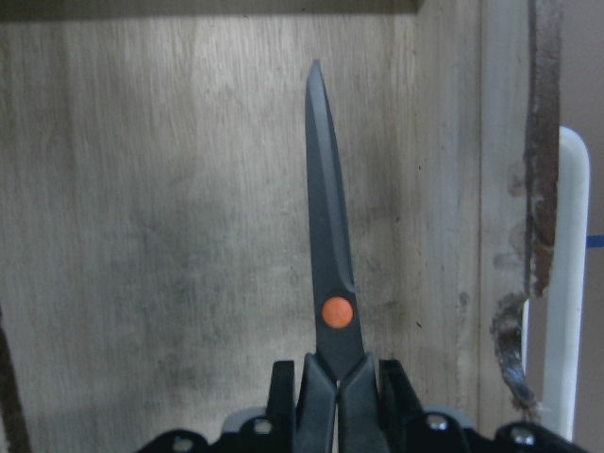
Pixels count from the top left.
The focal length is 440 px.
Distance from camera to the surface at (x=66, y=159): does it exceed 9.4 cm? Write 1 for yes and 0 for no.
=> 1
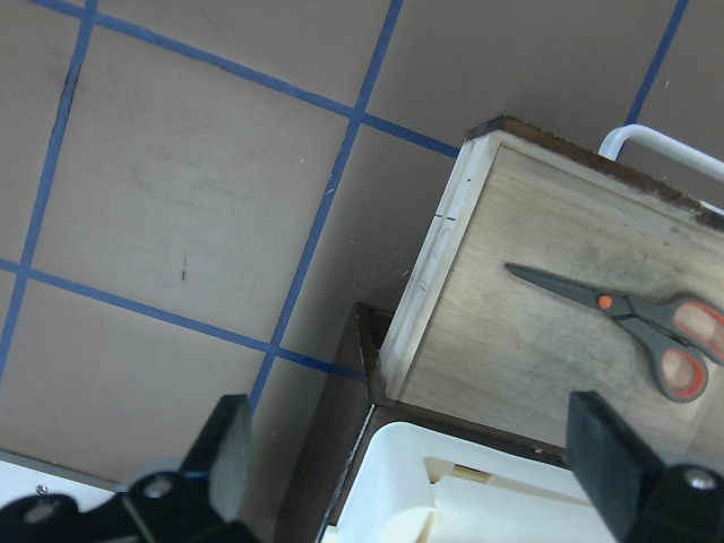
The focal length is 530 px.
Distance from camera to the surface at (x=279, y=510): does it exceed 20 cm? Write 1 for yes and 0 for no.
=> 1
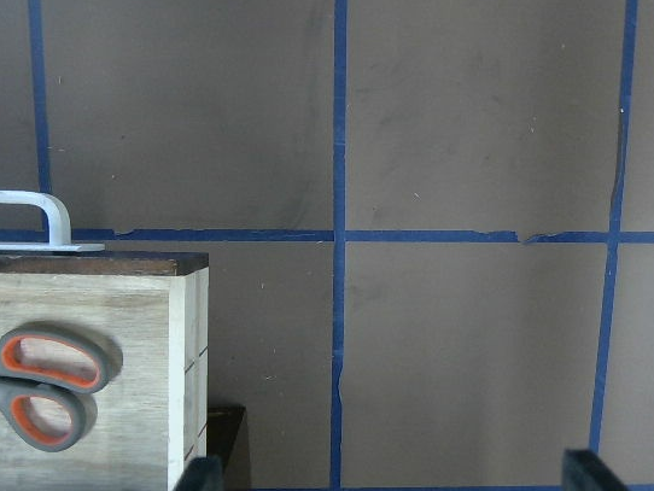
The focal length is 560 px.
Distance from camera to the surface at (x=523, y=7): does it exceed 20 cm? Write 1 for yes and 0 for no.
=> 1
